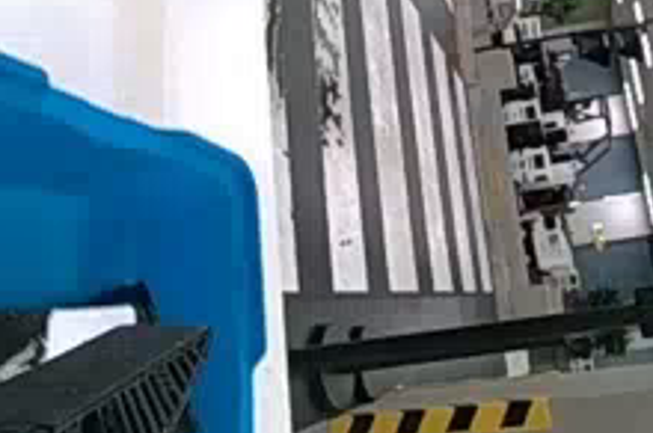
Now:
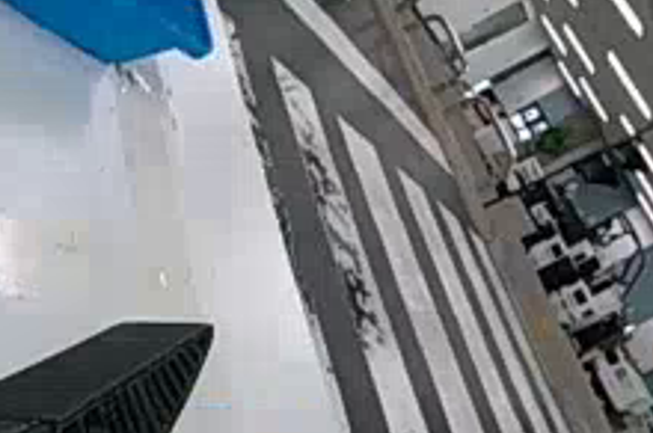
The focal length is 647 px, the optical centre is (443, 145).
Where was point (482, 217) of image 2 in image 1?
[469, 61]
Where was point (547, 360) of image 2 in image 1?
[491, 210]
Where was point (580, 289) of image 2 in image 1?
[541, 154]
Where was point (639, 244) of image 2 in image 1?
[610, 130]
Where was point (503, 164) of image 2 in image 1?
[505, 15]
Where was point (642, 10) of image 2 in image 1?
out of view
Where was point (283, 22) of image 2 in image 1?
out of view
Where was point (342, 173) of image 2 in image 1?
out of view
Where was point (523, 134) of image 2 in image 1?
out of view
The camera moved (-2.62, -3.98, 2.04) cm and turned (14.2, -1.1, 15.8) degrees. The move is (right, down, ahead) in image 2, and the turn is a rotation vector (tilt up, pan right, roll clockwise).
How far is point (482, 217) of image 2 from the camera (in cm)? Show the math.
Same point in image 1: (469, 61)
Lens distortion: small
Corrected for the turn = (469, 61) rotated by (-14.2, 1.1, -15.8) degrees = (480, 215)
Disparity in x = 480 - 482 = -2 px, too small to triangulate
Depth ≈ 703.6 cm
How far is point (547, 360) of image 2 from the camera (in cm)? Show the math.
Same point in image 1: (491, 210)
Lens distortion: small
Corrected for the turn = (491, 210) rotated by (-14.2, 1.1, -15.8) degrees = (546, 359)
Disparity in x = 546 - 547 = -1 px, too small to triangulate
Depth ≈ 677.0 cm
